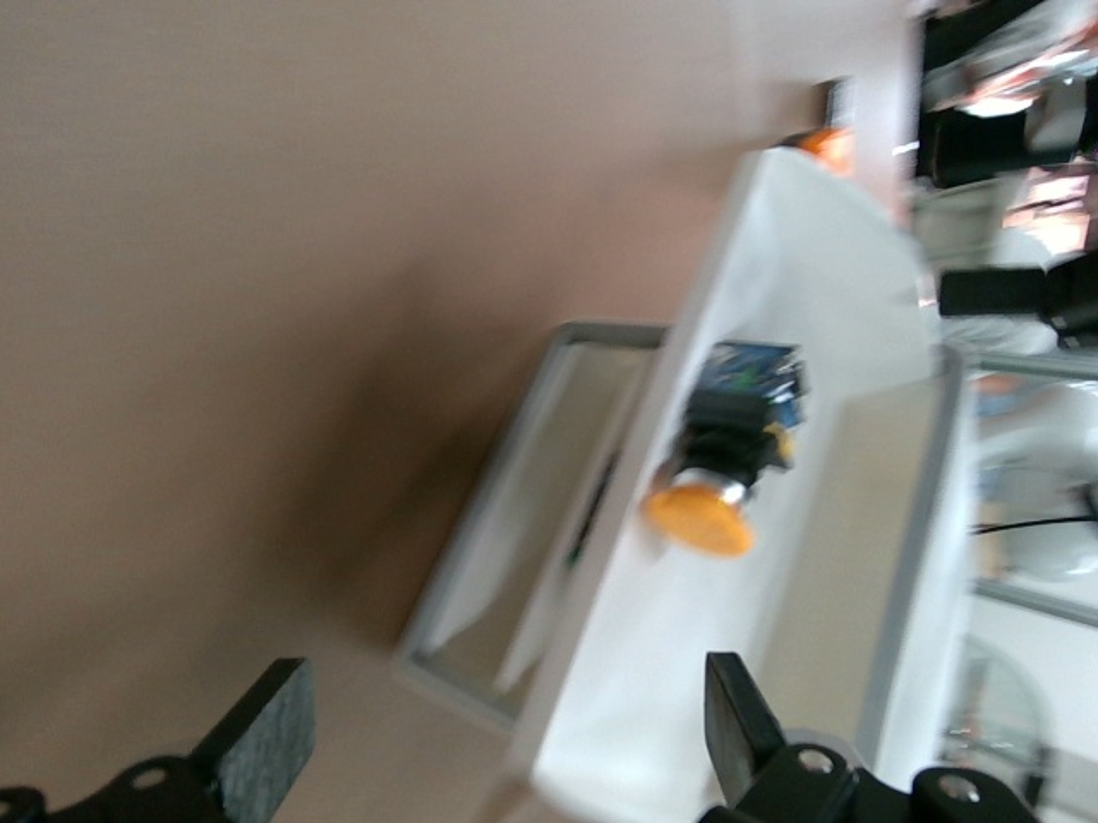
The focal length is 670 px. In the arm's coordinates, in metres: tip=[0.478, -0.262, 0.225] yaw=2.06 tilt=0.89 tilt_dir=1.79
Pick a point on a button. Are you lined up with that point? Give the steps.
Button: at (724, 453)
Going straight down, the gripper lands at: (148, 467)
Gap right in the image ≈ 0.138 m
Gap up in the image ≈ 0.014 m
Image right, in the arm's axes = (cos(yaw), sin(yaw)) = (cos(2.06), sin(2.06)) = (-0.470, 0.883)
Image up, in the arm's axes = (-sin(yaw), cos(yaw)) = (-0.883, -0.470)
Move = gap right * image right + gap up * image up = 0.138 * (-0.470, 0.883) + 0.014 * (-0.883, -0.470) = (-0.077, 0.115) m
Target = tip + move = (0.478, -0.262) + (-0.077, 0.115) = (0.401, -0.147) m
Distance to move = sqrt((-0.077)^2 + 0.115^2) = 0.138 m
Lined up (within 0.02 m)? 0.138 >= 0.02, so no
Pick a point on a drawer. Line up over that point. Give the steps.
Drawer: at (822, 345)
Going straight down, the gripper lands at: (148, 467)
Gap right in the image ≈ 0.289 m
Gap up in the image ≈ 0.033 m
Image right, in the arm's axes = (cos(yaw), sin(yaw)) = (cos(2.06), sin(2.06)) = (-0.470, 0.883)
Image up, in the arm's axes = (-sin(yaw), cos(yaw)) = (-0.883, -0.470)
Move = gap right * image right + gap up * image up = 0.289 * (-0.470, 0.883) + 0.033 * (-0.883, -0.470) = (-0.165, 0.240) m
Target = tip + move = (0.478, -0.262) + (-0.165, 0.240) = (0.313, -0.022) m
Distance to move = sqrt((-0.165)^2 + 0.240^2) = 0.291 m
Lined up to begin with (within 0.02 m)? 0.291 >= 0.02, so no
